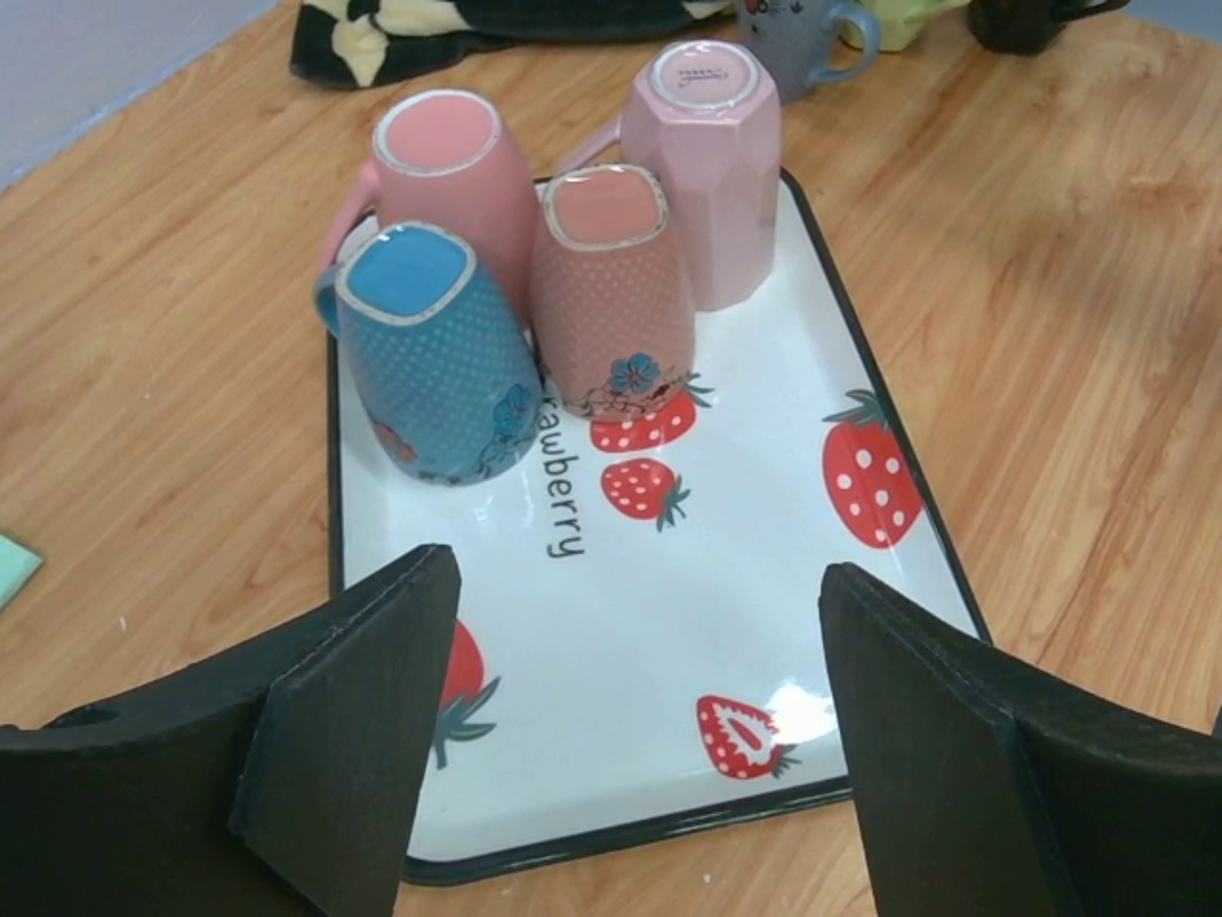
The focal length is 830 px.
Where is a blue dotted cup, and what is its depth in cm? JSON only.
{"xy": [415, 310], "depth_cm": 31.2}
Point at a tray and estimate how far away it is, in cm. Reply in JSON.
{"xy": [634, 726], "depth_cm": 33.5}
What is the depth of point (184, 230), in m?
0.49
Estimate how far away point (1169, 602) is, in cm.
35.7
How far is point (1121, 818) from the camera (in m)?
0.06
